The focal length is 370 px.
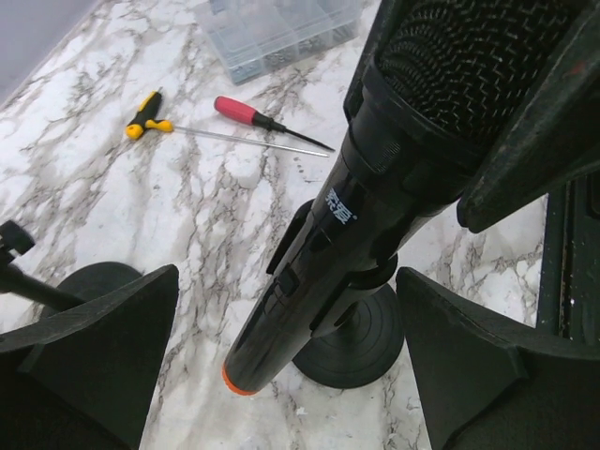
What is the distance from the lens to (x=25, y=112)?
0.505 metres

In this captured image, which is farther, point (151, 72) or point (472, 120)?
point (151, 72)

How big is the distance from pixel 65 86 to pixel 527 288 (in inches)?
25.12

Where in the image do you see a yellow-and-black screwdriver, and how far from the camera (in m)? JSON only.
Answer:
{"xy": [146, 115], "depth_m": 0.465}

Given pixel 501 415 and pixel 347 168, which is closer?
pixel 501 415

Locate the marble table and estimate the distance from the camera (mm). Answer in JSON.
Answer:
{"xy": [122, 216], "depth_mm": 414}

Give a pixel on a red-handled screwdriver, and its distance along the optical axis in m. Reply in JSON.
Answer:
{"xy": [246, 112], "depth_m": 0.448}

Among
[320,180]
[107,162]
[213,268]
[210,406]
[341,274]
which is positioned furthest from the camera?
[107,162]

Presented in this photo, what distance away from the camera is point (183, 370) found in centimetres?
33.3

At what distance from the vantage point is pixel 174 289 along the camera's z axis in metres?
0.147

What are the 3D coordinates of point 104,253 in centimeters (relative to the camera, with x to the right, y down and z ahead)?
(-21.4, 2.6, 39.4)

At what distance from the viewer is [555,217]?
37.5cm

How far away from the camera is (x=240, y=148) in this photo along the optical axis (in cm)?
44.6

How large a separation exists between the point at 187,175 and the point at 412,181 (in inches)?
14.83

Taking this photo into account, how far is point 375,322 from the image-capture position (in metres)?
0.326

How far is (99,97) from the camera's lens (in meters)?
0.506

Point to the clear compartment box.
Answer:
[272,32]

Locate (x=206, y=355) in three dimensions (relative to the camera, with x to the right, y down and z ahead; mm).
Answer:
(-89, 116, 338)

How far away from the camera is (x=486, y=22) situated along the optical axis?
0.082m

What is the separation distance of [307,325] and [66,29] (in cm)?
67.1

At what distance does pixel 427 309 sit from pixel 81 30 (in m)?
0.702
